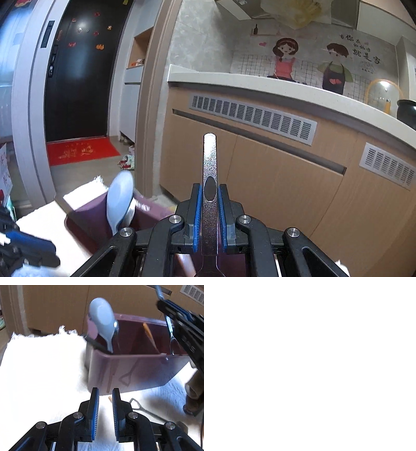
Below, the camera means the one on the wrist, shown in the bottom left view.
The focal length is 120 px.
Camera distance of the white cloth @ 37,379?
20.0 cm

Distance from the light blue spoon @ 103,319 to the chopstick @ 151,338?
8.2 cm

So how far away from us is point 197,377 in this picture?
13.4 cm

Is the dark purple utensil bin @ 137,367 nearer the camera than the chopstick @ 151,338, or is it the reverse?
the dark purple utensil bin

